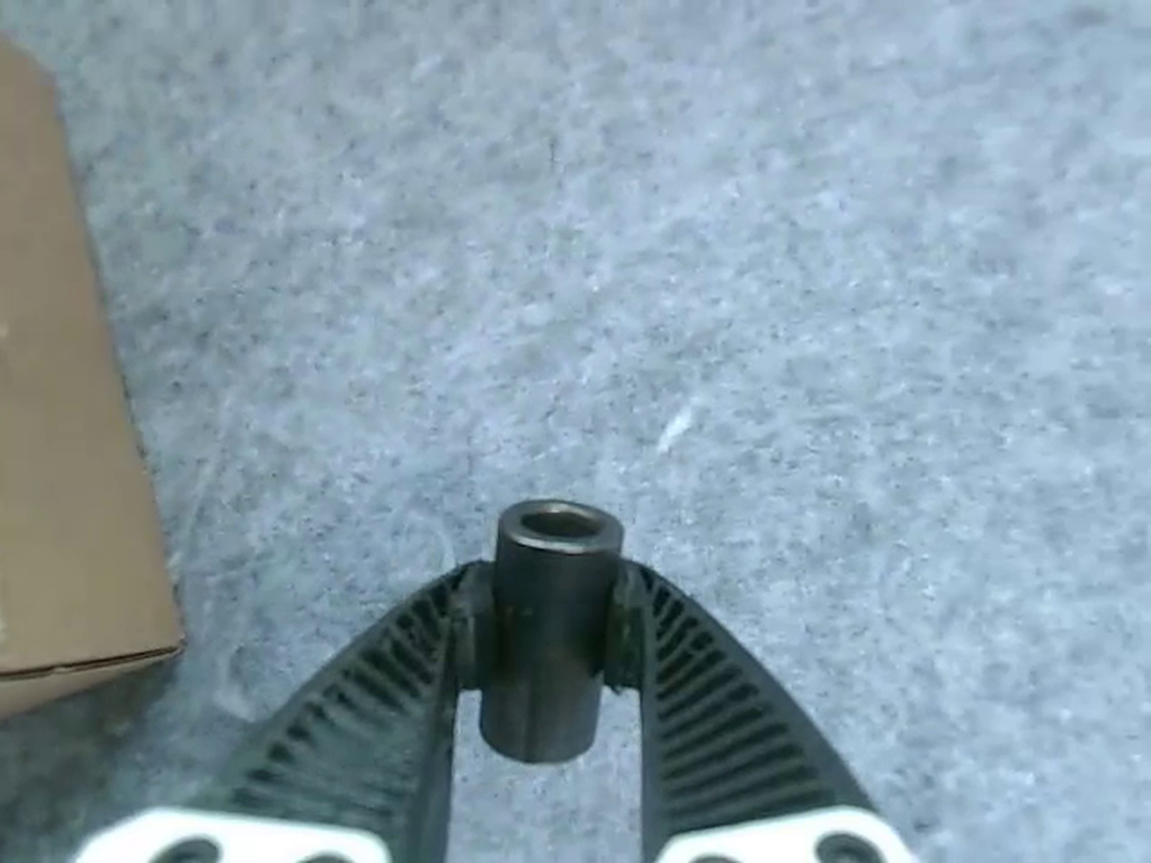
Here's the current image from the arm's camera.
Q1. the sleeve seen at column 544, row 675 how wide
In centimeters, please.
A1. 1.7cm.

Q2. Measure the sleeve seen at column 544, row 675 for me, longest side. In centimeters, please.
A2. 3.9cm.

Q3. Need depth of the sleeve seen at column 544, row 675 from the camera. In centimeters, please.
A3. 11.7cm.

